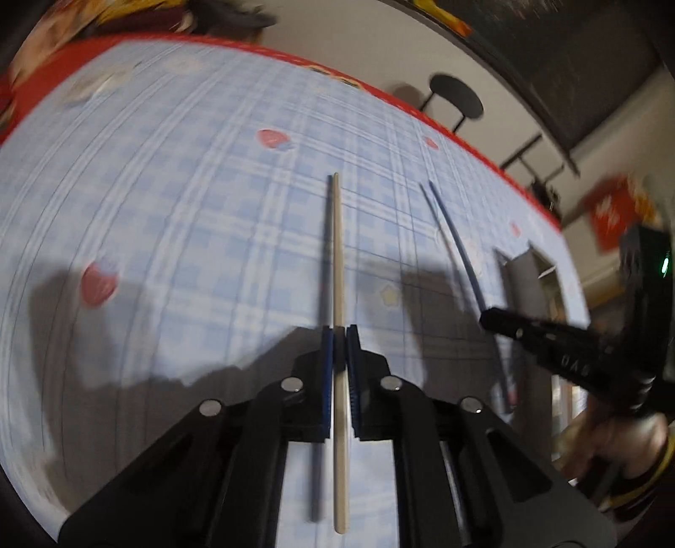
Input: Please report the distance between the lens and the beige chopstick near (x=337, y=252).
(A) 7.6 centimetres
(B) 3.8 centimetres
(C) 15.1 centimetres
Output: C
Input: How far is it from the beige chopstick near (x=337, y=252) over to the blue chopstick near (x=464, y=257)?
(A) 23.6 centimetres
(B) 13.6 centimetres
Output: B
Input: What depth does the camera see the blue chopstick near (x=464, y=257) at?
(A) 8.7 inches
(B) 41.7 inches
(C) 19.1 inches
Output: A
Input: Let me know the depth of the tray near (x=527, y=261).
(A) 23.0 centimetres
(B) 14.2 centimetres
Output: A
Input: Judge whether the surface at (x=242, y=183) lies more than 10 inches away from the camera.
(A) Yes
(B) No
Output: B
